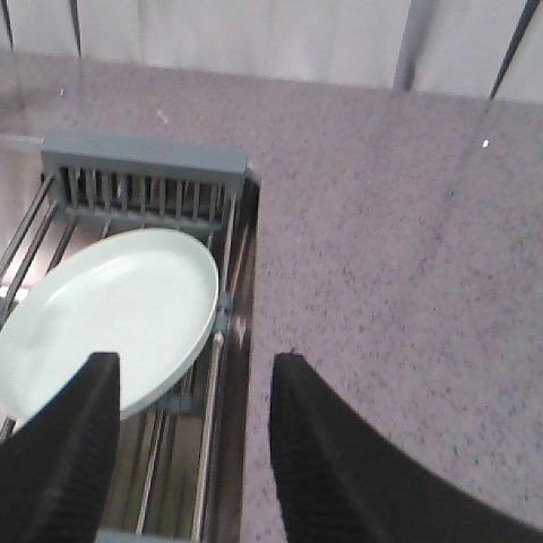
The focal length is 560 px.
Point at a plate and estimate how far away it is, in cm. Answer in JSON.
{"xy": [136, 294], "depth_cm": 45.3}
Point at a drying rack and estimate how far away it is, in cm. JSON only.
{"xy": [115, 181], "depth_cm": 54.6}
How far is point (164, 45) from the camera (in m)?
0.644
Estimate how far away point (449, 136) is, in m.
0.566
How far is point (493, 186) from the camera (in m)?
0.507
